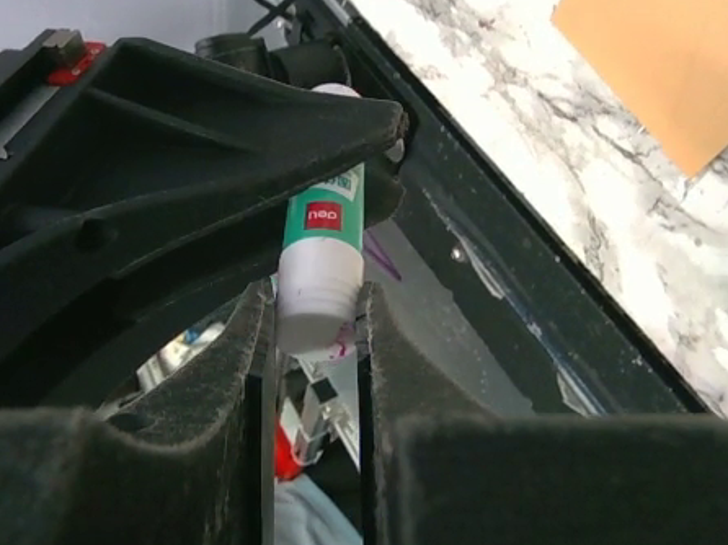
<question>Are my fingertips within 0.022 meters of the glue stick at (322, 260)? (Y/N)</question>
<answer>Y</answer>
